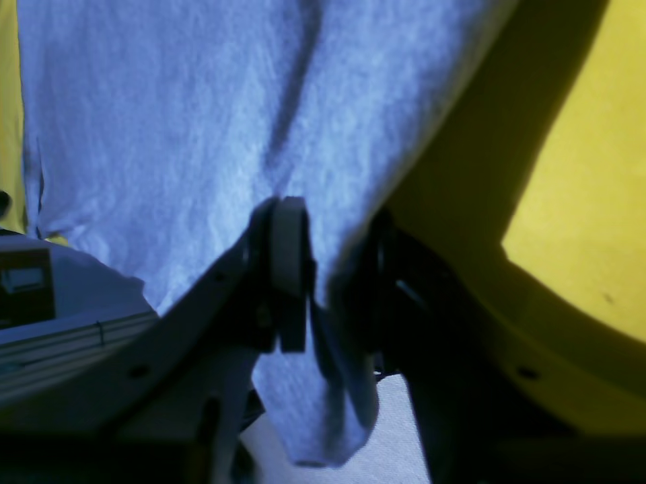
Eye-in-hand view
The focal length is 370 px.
I'd like the distance from the camera to point (299, 277). No need to be exact. Tell me briefly.
Measured from the camera, point (299, 277) is 9cm away.
What's the depth to point (125, 177)? No need to be exact. Tell me briefly.
Point (125, 177) sits 25cm from the camera.
Camera distance of point (155, 135)? No need to be exact. Tell me briefly.
The scene depth at point (155, 135) is 22cm.
